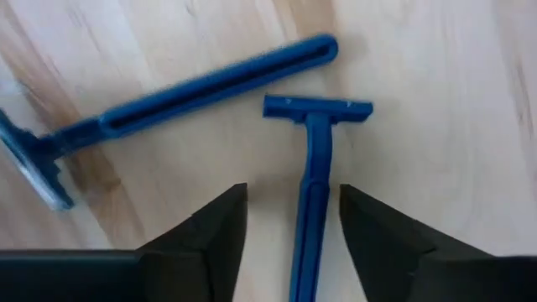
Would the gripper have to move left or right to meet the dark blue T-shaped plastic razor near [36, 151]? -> left
